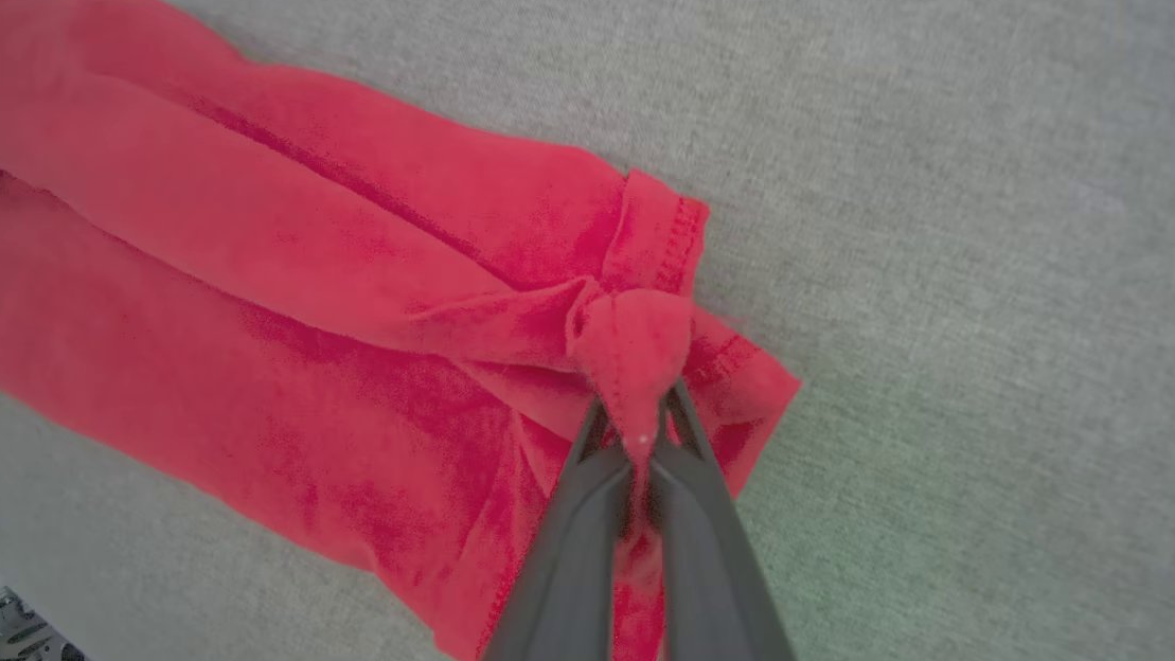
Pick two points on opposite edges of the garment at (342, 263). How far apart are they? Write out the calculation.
Actual size ≈ 12.1 cm
Edge pixels: (253, 518), (400, 101)
Size in the image = √((400 − 253)² + (518 − 101)²) = 442 px
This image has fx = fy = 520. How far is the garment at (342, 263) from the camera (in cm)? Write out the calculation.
Distance = focal length × actual size / size in the image = 520 × 12.1 / 442 = 14.2 cm
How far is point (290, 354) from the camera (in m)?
0.14
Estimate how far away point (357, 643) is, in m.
0.15
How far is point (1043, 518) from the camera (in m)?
0.12
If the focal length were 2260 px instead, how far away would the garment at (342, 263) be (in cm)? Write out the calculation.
Distance = focal length × actual size / size in the image = 2260 × 12.1 / 442 = 61.9 cm
